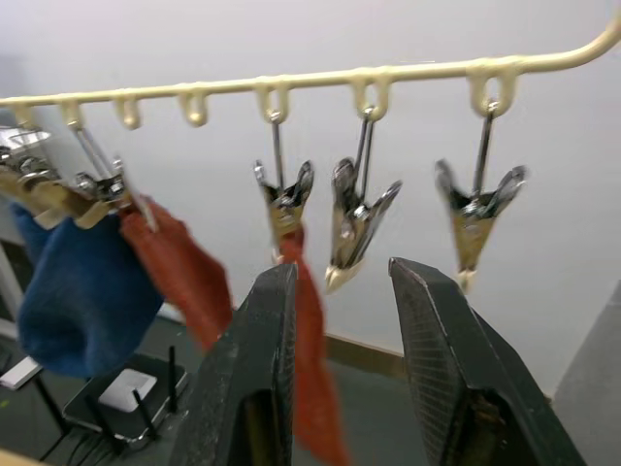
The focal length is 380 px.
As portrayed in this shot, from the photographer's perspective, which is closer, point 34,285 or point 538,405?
point 538,405

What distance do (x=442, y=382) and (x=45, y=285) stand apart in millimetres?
293

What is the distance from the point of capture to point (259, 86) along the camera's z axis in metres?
0.20

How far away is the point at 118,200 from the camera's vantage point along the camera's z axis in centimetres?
23.9

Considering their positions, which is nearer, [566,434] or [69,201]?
[566,434]

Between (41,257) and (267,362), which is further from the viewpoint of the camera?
(41,257)

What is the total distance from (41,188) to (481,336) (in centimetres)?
26.3

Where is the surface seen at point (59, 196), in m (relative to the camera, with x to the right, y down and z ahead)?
(-0.157, -0.021, 0.236)

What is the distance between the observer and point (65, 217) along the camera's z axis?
25.0 centimetres

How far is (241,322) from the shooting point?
7.4 centimetres

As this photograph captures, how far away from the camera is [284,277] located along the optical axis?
0.09m

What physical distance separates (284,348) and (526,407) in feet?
0.13

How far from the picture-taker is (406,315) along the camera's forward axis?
3.64 inches

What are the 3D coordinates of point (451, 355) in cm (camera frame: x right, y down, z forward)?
(2.4, 2.1, 6.5)

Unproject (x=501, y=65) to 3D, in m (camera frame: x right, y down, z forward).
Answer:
(0.081, -0.070, 0.161)

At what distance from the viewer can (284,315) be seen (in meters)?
0.07

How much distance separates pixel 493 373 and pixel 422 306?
0.02m

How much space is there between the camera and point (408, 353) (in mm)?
90

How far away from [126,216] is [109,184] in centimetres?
2.2

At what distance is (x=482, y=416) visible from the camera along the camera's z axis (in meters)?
0.06

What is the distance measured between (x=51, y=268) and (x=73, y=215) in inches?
1.95
